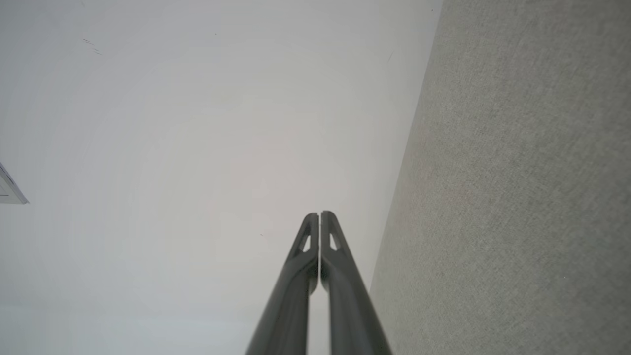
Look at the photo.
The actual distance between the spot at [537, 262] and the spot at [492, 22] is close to 18.9 centimeters.
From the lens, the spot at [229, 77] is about 47.2 centimeters away.
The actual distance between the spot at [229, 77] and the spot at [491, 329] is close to 52.2 centimeters.
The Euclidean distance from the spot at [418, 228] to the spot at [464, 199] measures 11.4 centimeters.
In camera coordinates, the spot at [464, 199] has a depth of 22.3 centimeters.
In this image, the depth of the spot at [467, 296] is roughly 21.4 centimeters.
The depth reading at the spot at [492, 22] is 19.5 centimeters.
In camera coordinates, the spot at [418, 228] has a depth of 32.7 centimeters.
